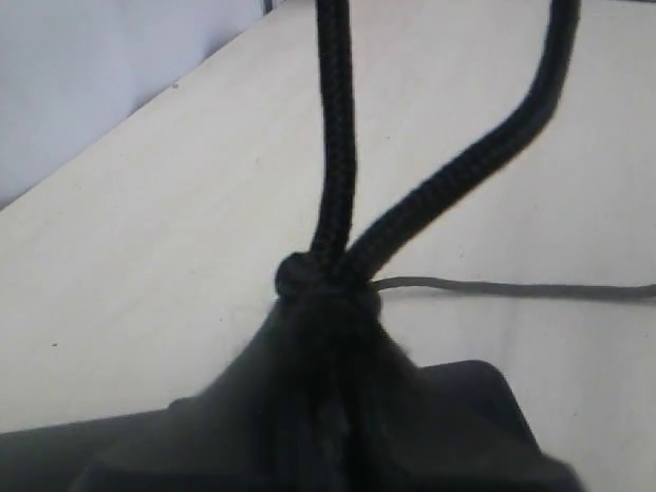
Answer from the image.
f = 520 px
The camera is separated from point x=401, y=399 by 7.5 centimetres.
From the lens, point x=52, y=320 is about 33.6 centimetres away.
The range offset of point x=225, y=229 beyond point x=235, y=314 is 5.9 centimetres.
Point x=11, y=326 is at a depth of 33.4 centimetres.
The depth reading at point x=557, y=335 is 30.8 centimetres.
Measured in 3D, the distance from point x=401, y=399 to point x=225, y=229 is 32.9 centimetres.
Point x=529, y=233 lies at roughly 37.1 centimetres from the camera.
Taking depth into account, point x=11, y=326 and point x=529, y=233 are 35.0 centimetres apart.
